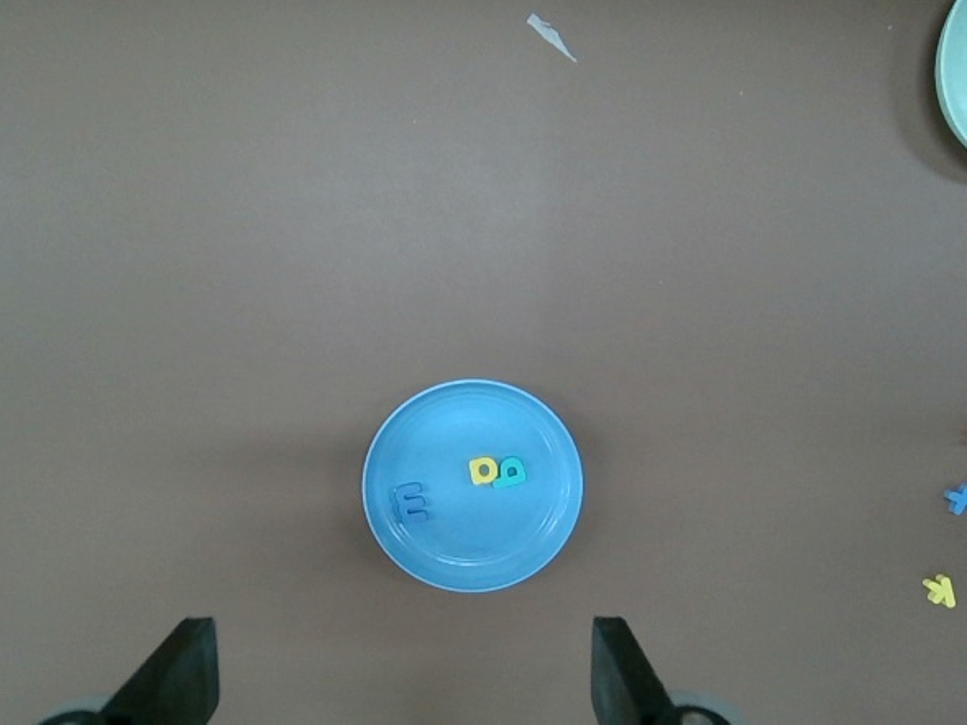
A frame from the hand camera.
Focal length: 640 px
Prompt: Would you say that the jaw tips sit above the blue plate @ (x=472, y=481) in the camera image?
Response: no

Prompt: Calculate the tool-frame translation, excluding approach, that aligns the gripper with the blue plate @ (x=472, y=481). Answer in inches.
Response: right by 1.3 inches and down by 2.3 inches

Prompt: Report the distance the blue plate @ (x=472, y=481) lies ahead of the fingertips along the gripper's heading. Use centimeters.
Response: 42.3 centimeters

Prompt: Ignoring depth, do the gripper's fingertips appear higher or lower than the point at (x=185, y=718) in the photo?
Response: higher

